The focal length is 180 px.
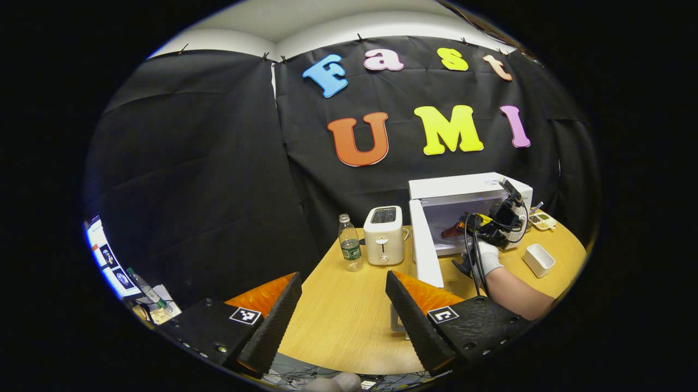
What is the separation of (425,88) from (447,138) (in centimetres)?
32.0

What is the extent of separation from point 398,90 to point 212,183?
3.234 feet

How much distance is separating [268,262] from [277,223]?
229 mm

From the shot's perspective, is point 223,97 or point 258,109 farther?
point 258,109

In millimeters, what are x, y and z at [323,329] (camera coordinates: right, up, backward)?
(-57, -342, -289)

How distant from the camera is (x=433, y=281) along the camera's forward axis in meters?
0.156

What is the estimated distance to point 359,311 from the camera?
1.108 ft

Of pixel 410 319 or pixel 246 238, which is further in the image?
pixel 246 238

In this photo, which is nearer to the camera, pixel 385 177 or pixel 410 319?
pixel 410 319

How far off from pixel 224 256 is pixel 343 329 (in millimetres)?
600

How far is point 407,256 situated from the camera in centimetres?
53.2

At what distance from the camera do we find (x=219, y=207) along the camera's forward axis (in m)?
0.581

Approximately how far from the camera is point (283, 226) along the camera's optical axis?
0.820 meters

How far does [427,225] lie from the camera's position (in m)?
0.292

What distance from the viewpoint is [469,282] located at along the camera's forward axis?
0.328m

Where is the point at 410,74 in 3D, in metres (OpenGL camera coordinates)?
(0.327, 0.737, -0.648)

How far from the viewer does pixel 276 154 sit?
0.788 metres

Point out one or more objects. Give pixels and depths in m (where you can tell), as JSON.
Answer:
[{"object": "microwave", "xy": [469, 188], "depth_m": 0.416}, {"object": "toaster", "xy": [384, 234], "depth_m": 0.477}, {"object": "small white tub", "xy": [539, 259]}, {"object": "bottle", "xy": [350, 242], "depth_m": 0.480}, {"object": "bench", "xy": [349, 316], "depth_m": 0.327}]
